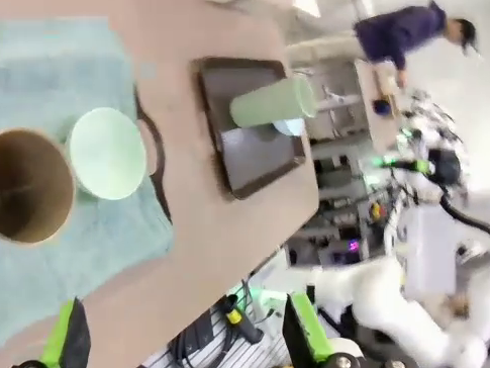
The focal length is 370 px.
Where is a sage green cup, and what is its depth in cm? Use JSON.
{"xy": [287, 98], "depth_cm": 65.6}
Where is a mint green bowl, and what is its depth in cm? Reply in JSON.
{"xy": [105, 147], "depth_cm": 43.5}
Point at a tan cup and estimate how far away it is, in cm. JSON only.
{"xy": [15, 194], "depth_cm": 34.5}
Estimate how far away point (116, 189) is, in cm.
43.7
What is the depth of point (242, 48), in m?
0.83
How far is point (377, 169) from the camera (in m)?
2.39
